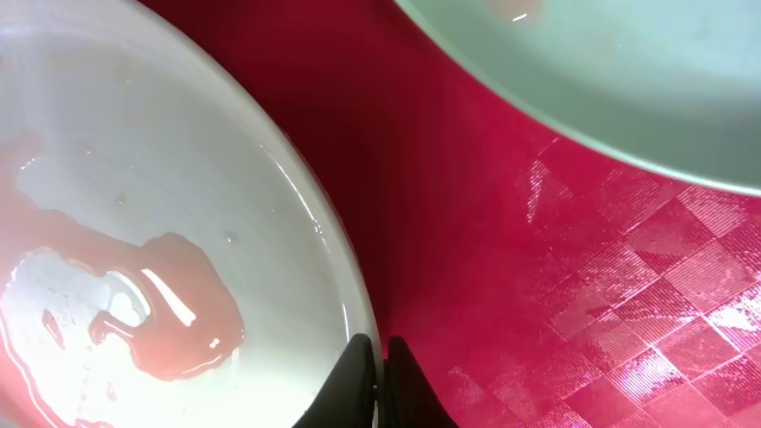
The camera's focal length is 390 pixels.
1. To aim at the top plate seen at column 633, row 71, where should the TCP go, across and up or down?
4.9 centimetres right and 6.5 centimetres up to line up with the top plate seen at column 633, row 71.
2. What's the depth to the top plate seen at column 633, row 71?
About 7.3 centimetres.
